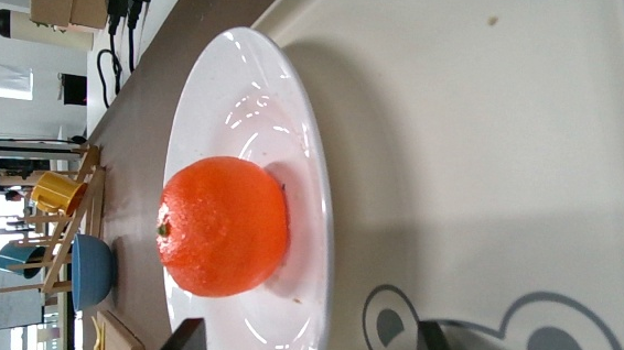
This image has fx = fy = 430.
Does the orange at (x=223, y=218) measure more than 10 centimetres in width?
a) Yes
b) No
Answer: b
In the image, going from the orange at (x=223, y=218) to the plate at (x=245, y=108), is the direction up or down?
a) down
b) up
Answer: b
